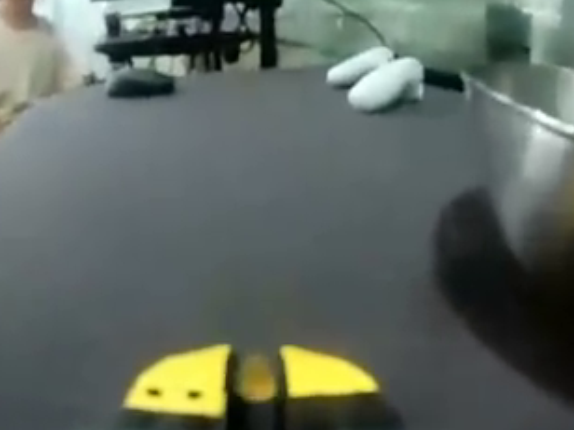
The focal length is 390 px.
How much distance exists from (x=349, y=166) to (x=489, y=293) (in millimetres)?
146

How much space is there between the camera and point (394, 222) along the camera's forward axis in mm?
214

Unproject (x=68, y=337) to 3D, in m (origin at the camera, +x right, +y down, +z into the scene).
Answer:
(-0.085, 0.051, 0.132)

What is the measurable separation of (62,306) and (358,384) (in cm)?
12.7

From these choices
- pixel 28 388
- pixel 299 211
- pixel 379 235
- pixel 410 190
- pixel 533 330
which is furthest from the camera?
pixel 410 190

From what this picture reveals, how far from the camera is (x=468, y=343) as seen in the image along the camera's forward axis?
13.7cm

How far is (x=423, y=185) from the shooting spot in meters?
0.26

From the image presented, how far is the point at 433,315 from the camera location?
152 millimetres

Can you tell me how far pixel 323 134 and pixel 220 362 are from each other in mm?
268

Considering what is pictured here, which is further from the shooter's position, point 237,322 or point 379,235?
point 379,235

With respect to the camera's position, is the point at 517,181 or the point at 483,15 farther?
the point at 483,15

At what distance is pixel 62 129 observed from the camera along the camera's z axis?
35.5cm

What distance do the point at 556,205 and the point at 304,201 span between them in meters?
0.16

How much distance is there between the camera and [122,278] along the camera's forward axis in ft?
0.55

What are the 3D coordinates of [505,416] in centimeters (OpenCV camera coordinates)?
(7.5, 7.0, 10.6)

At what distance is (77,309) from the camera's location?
146mm

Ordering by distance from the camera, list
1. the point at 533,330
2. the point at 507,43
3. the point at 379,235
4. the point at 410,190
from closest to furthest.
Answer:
1. the point at 533,330
2. the point at 379,235
3. the point at 410,190
4. the point at 507,43

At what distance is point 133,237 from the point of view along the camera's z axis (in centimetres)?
19.6

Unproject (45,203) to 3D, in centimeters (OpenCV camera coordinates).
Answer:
(-15.7, -0.3, 22.2)

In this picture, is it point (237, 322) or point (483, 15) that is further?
point (483, 15)

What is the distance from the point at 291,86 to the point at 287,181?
11.56 inches

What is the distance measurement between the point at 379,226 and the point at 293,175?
0.08 metres

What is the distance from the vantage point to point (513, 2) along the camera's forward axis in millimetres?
480
